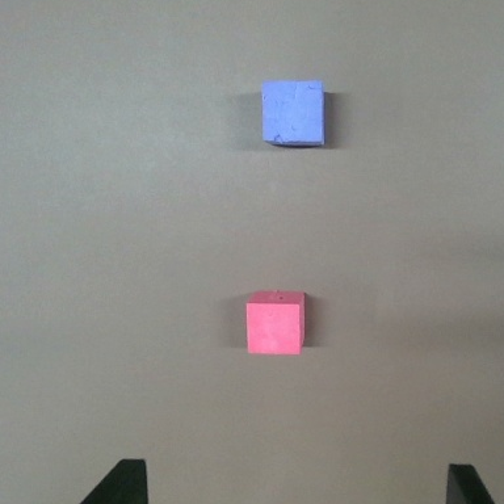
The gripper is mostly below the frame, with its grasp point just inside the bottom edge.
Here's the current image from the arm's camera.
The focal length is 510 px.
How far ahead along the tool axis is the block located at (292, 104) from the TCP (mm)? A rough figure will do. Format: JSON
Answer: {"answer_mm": 374}
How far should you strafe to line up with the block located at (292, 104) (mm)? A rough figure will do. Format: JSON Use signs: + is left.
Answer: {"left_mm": 29}
